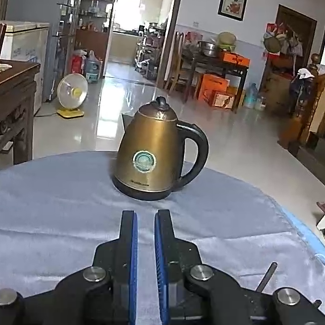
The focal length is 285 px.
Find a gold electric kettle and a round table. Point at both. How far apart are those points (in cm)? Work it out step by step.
Gold electric kettle: at (158, 154), depth ≈ 64.3 cm
Round table: at (49, 212), depth ≈ 56.4 cm
Offset in the image plane ≈ 26.0 cm
Depth offset = 64.3 − 56.4 = 7.9 cm
Straight-line distance = √(offset in the image plane² + depth offset²) = √(26.0² + 7.9²) = 27.2 cm
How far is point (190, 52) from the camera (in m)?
4.249
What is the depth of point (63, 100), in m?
2.700
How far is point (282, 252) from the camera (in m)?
0.563
